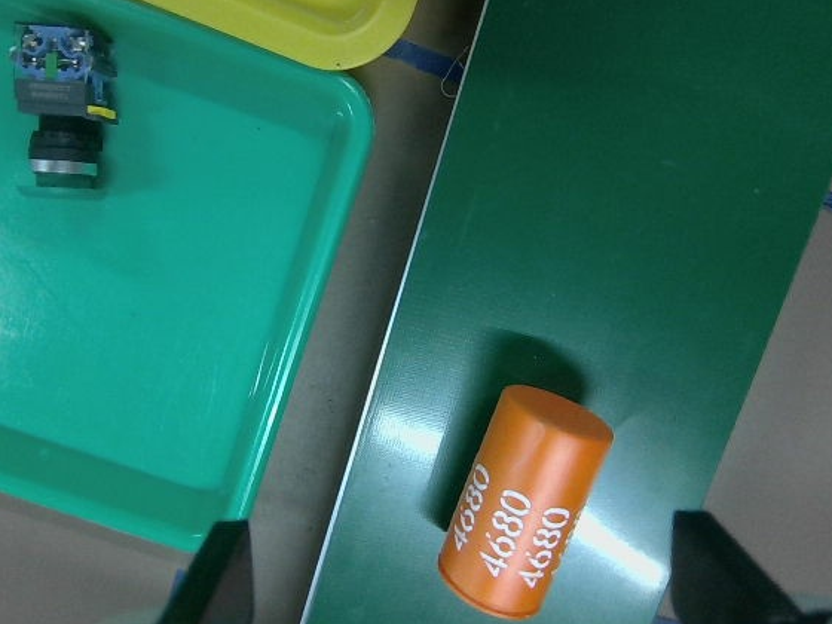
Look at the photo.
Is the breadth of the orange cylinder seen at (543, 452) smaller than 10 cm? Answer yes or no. yes
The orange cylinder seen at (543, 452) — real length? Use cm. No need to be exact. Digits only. 9
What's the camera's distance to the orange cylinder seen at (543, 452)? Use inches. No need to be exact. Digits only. 10
